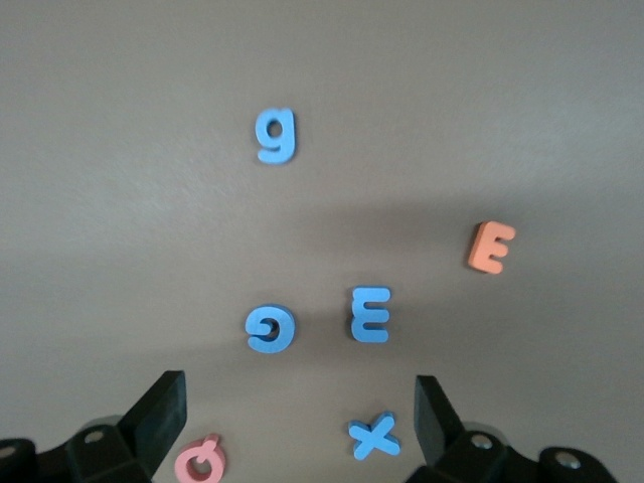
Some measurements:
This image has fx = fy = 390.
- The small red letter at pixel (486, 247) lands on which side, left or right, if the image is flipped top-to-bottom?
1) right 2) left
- 1
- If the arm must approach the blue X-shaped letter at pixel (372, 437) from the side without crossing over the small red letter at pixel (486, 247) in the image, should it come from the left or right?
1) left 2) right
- 1
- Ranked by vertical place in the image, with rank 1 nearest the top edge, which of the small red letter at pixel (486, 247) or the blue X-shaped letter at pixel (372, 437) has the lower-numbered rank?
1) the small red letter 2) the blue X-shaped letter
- 1
